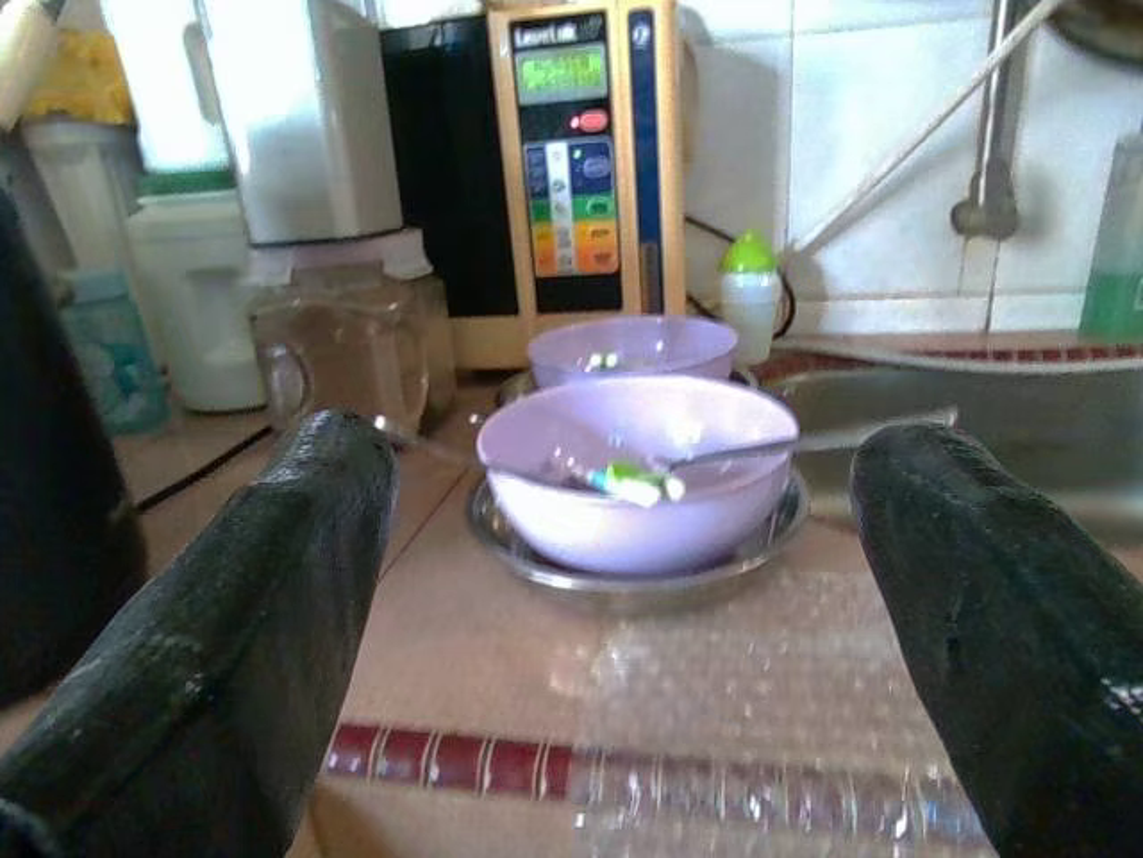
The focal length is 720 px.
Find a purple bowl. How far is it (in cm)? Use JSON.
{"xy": [649, 344], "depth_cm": 54.6}
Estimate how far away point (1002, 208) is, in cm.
59.3
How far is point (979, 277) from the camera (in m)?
0.683
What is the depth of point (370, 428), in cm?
9.7
